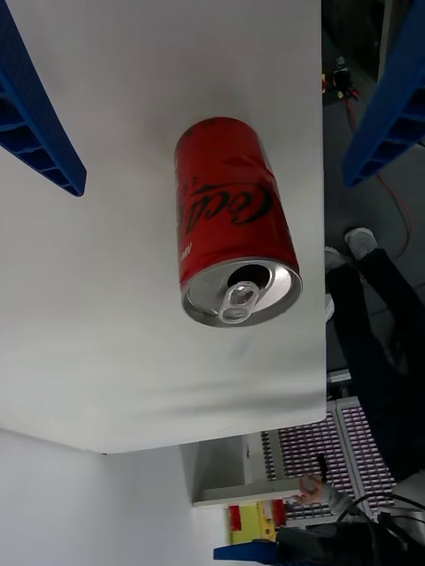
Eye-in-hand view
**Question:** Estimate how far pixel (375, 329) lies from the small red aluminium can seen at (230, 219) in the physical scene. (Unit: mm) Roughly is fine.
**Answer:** 2476 mm

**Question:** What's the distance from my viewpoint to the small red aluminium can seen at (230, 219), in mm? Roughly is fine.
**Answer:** 140 mm

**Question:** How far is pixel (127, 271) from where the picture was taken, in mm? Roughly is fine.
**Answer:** 291 mm

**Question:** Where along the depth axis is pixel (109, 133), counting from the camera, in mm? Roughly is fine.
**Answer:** 190 mm

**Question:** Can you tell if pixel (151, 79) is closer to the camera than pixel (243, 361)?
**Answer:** yes

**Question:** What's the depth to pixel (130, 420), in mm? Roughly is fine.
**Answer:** 681 mm

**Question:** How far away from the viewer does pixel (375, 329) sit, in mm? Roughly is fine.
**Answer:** 2342 mm

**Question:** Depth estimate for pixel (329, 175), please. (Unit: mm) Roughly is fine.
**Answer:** 1236 mm

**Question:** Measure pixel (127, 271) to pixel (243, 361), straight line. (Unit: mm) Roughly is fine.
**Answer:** 249 mm

